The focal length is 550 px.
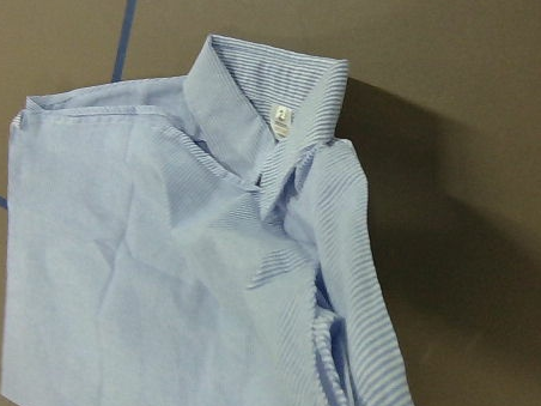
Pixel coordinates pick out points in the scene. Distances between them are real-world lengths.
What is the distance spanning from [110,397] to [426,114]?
34.7 centimetres

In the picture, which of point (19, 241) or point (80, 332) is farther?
point (19, 241)

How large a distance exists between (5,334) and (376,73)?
1.502 ft

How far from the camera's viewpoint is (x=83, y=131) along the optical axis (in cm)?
47.7

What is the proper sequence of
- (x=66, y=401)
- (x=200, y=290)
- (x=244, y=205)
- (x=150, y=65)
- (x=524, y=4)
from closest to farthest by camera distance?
(x=524, y=4)
(x=244, y=205)
(x=200, y=290)
(x=150, y=65)
(x=66, y=401)

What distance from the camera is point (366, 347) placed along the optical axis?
0.169 metres

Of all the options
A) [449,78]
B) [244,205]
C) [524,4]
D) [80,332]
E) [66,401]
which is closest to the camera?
[524,4]

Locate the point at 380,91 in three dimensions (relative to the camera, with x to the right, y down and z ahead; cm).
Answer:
(6.9, -7.0, 34.3)

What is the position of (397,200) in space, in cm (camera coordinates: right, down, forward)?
(8.0, -0.1, 34.3)

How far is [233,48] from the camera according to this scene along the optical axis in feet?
1.213

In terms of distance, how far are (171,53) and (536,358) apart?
0.331 metres

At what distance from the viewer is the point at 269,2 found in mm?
381

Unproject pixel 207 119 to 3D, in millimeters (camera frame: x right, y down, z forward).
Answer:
(-43, -58, 385)

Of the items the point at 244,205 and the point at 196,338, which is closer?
the point at 244,205

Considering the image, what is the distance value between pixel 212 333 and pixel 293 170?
0.488 feet

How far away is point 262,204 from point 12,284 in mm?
338

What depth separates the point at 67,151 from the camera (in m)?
0.489

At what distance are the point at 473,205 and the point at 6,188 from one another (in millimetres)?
447

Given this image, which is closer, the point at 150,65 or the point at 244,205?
the point at 244,205

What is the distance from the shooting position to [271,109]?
35.5 cm

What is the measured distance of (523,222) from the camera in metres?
0.304

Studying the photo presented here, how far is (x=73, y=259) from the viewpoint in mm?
494

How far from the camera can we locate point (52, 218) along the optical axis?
51.1 cm
